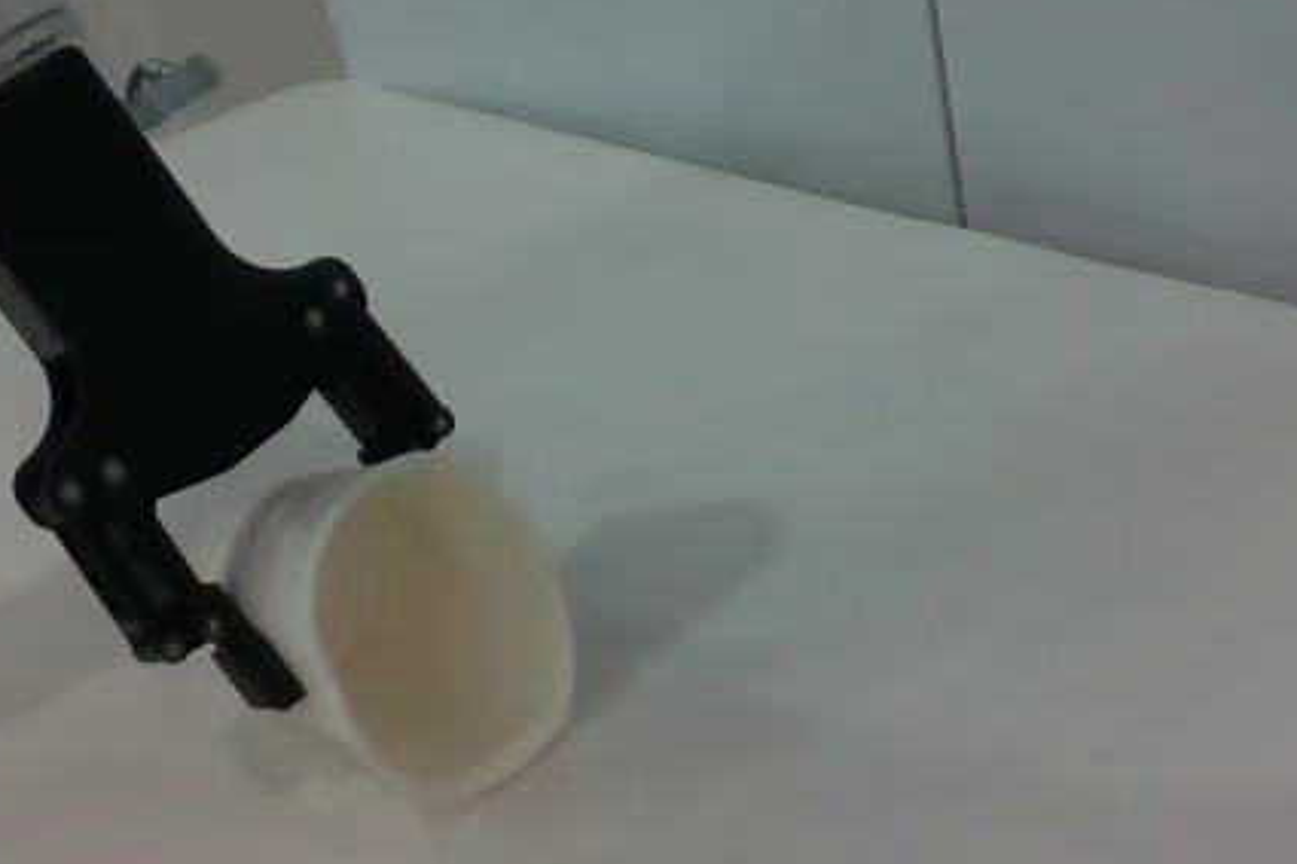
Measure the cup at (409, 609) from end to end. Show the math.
Actual size ≈ 8.2 cm
Edges: (336, 472), (501, 782)
Size in the image = √((501 - 336)² + (782 - 472)²) = 351 px
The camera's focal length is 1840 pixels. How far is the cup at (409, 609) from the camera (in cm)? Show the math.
Depth = focal length · actual size / size in the image = 1840 · 8.2 / 351 = 43.0 cm
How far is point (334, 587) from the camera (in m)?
0.407
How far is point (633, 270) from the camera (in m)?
0.669
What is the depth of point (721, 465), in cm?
53.4
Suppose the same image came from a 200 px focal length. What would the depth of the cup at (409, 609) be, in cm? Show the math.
Depth = focal length · actual size / size in the image = 200 · 8.2 / 351 = 4.7 cm
